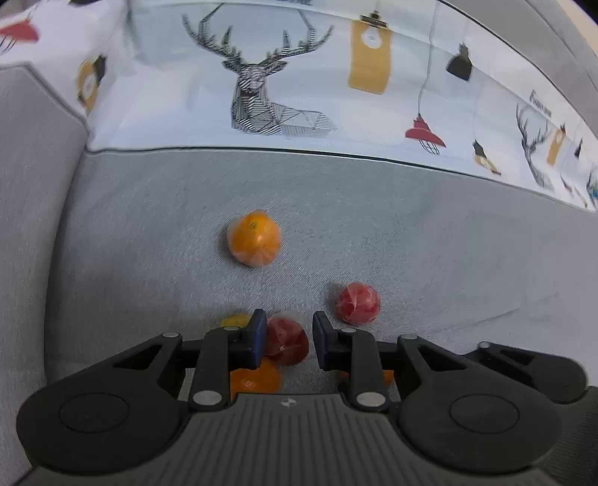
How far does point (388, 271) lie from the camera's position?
0.774ft

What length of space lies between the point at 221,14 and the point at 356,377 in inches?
14.97

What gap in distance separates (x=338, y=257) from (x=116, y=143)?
0.253 metres

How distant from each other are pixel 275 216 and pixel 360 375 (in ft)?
0.595

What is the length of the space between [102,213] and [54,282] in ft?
0.242

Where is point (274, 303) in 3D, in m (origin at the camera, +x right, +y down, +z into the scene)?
(-0.013, 0.039, 0.202)

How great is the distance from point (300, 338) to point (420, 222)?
186 millimetres

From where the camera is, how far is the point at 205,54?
0.909 ft

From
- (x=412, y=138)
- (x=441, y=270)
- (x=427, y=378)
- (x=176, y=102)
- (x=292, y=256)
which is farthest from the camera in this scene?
(x=412, y=138)

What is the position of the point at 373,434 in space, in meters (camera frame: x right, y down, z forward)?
(0.017, 0.039, 0.048)

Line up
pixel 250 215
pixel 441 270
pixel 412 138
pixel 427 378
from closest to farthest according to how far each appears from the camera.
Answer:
1. pixel 427 378
2. pixel 250 215
3. pixel 441 270
4. pixel 412 138

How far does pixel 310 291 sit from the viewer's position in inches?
8.35

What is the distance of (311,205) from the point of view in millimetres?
254

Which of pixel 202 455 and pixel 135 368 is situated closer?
pixel 202 455

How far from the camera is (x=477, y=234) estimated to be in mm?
286

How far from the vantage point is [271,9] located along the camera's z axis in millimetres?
252

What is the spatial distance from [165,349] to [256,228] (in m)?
0.114

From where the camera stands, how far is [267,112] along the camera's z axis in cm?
30.5

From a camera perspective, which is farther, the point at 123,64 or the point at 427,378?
the point at 123,64

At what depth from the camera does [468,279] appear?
0.251m

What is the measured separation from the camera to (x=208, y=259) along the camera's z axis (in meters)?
0.205

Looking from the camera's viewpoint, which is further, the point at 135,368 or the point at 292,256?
the point at 292,256

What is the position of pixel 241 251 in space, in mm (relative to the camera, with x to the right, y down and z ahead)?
(-35, 2, 187)
